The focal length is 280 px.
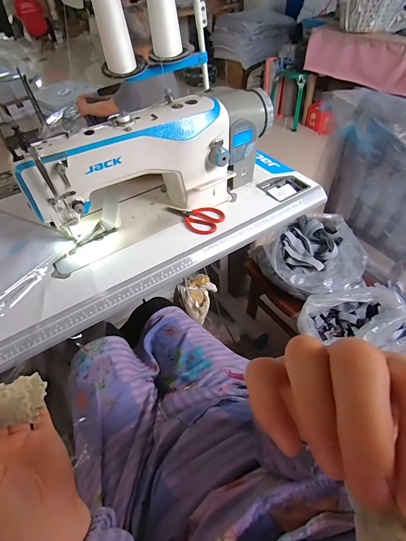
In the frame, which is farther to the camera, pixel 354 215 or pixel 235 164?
pixel 354 215

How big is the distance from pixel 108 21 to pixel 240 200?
529mm

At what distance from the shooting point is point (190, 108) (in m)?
0.594

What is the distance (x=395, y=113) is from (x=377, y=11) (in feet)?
5.714

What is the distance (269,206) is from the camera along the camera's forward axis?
723 millimetres

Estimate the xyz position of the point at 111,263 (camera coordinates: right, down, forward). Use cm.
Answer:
(-20.6, -1.5, 62.6)

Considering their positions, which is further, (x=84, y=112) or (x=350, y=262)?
(x=84, y=112)

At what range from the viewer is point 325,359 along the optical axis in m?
0.121

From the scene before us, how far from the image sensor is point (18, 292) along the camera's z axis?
0.553m

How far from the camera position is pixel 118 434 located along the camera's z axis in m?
0.489

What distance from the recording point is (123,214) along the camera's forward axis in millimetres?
730

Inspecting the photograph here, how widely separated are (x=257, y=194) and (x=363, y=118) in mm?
413

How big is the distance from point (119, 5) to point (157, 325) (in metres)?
0.762

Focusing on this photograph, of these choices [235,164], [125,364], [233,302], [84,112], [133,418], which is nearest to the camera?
[133,418]

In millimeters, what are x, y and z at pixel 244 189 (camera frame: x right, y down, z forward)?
(115, -229, 785)

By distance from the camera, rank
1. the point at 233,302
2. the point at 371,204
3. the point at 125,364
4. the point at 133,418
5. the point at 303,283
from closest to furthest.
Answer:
the point at 133,418 → the point at 125,364 → the point at 303,283 → the point at 371,204 → the point at 233,302

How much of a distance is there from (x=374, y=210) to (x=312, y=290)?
373 mm

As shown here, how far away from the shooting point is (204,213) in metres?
0.704

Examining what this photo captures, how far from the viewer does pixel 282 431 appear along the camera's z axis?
123mm

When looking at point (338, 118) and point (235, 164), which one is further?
point (338, 118)

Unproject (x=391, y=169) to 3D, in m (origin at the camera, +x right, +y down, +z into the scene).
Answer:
(0.553, -0.298, 0.821)

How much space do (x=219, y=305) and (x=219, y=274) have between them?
0.199m

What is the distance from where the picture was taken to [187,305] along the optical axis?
785mm
